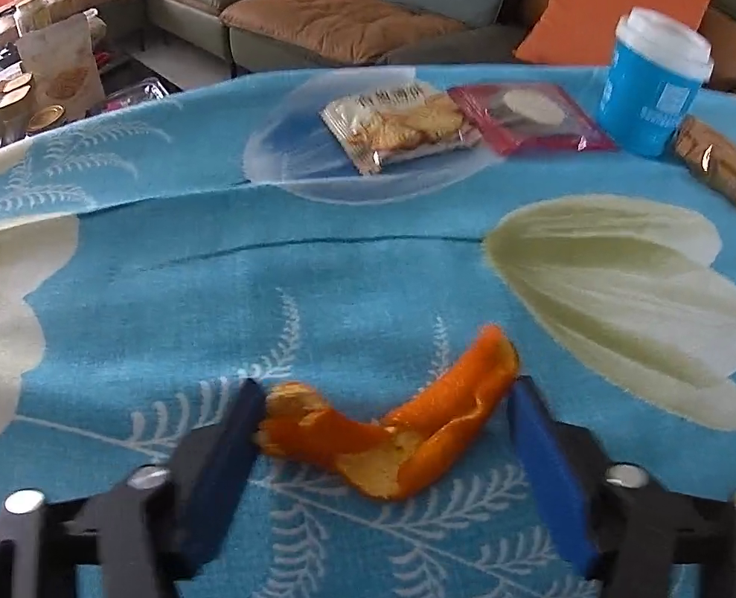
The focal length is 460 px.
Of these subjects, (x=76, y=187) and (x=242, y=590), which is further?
(x=76, y=187)

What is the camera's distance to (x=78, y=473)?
0.11 metres

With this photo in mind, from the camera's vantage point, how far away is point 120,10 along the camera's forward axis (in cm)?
159.2

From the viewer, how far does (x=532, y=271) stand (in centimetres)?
16.2

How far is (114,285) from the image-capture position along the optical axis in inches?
5.78

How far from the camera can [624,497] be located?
6.8 centimetres

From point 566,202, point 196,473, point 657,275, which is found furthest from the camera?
point 566,202

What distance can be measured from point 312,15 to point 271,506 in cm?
138.1

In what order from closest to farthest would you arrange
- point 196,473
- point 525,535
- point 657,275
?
point 196,473
point 525,535
point 657,275

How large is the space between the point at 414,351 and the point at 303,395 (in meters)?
0.04

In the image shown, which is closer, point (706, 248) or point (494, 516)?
point (494, 516)

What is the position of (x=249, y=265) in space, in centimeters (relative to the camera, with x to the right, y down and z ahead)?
(-4.2, -1.2, 15.7)

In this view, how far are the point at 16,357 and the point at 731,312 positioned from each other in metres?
0.28

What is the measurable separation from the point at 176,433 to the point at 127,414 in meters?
0.02

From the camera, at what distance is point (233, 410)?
99 mm

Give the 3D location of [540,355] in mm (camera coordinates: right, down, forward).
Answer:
(56, 19, 141)

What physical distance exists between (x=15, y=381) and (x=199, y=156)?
0.12m

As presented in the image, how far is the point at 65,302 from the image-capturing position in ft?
0.46

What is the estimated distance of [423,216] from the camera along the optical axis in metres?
0.17

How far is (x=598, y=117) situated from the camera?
0.23 meters

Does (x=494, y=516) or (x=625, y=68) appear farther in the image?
(x=625, y=68)

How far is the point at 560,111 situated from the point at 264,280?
0.19 meters

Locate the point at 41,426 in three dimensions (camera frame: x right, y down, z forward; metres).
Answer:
(-0.103, 0.042, 0.113)
